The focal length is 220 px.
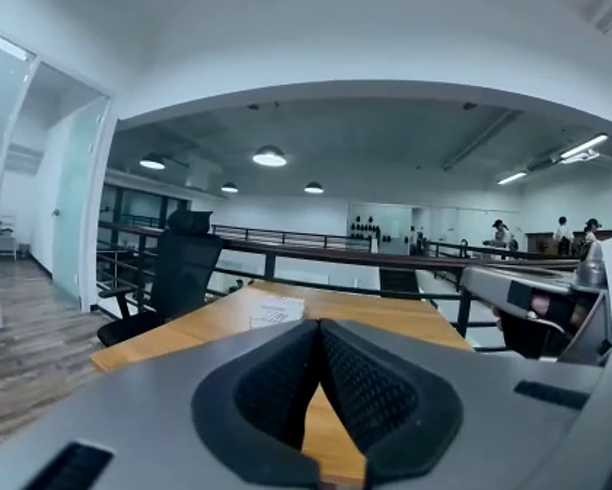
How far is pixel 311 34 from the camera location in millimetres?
1412

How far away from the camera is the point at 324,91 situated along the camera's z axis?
1.514 metres

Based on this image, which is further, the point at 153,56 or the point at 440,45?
the point at 153,56

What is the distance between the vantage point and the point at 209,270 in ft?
4.651

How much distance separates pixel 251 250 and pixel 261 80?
4.603 ft

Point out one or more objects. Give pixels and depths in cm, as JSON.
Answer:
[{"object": "table", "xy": [232, 315], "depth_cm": 86.3}]

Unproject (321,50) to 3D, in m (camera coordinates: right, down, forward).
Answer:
(0.105, -1.593, 1.394)

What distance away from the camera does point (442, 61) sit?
1155 millimetres

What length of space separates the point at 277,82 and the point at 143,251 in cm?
208.9

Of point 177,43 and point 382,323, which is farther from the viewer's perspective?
point 177,43

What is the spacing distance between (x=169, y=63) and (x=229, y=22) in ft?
2.800

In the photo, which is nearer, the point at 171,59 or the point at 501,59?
the point at 501,59

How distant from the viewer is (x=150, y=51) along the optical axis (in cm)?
197.5

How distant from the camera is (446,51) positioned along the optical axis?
1.136m

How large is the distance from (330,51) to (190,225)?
1754 mm

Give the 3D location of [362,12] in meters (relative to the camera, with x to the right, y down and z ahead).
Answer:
(0.475, -2.056, 1.282)

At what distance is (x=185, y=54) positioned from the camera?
178.6 cm

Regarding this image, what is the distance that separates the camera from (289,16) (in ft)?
4.795
